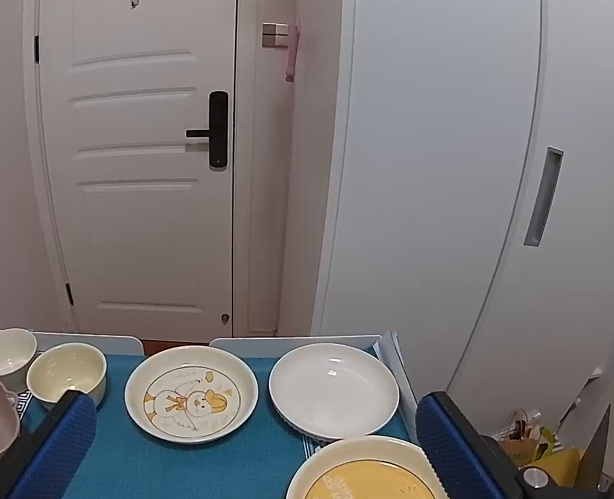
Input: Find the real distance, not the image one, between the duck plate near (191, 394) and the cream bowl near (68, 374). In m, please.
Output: Around 0.191 m
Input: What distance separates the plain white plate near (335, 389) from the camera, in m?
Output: Around 0.508 m
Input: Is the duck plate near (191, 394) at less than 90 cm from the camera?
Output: Yes
